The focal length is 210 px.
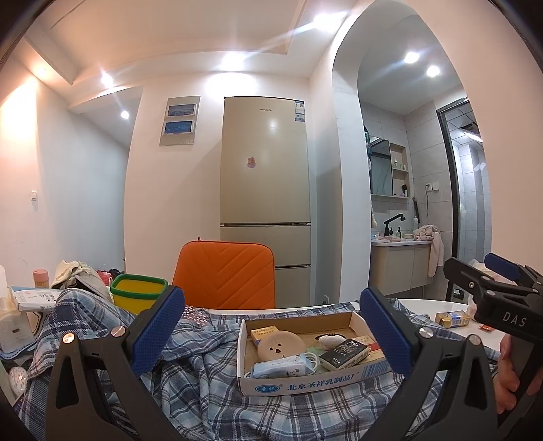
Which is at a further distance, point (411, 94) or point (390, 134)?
point (390, 134)

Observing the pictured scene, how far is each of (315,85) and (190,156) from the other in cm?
133.0

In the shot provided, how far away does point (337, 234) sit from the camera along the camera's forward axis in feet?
4.650

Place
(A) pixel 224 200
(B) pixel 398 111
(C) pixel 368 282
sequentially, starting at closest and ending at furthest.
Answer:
(A) pixel 224 200
(C) pixel 368 282
(B) pixel 398 111

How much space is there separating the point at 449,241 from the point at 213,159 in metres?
2.317

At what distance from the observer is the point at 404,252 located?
1.413 meters

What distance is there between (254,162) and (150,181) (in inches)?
39.63

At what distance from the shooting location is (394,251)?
54.80 inches

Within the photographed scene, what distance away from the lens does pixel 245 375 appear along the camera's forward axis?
0.800ft

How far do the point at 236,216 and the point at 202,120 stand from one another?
42.53 inches

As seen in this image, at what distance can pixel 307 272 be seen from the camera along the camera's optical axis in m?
1.224

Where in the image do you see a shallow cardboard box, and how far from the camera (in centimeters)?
(343,321), 41.0 centimeters

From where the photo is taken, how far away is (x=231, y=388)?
0.222m

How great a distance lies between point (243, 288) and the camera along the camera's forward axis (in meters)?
0.609

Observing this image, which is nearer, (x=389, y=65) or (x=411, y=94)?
(x=389, y=65)

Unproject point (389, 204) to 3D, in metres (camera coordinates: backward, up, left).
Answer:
(-1.893, 0.232, -1.226)

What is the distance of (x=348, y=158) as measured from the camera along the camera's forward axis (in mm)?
1350

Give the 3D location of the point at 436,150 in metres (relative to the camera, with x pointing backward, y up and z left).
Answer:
(-1.541, 0.791, -1.731)

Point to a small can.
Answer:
(451, 319)

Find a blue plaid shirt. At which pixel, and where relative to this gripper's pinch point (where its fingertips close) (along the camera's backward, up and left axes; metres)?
[204,383], offset (-0.080, -0.177, 0.089)
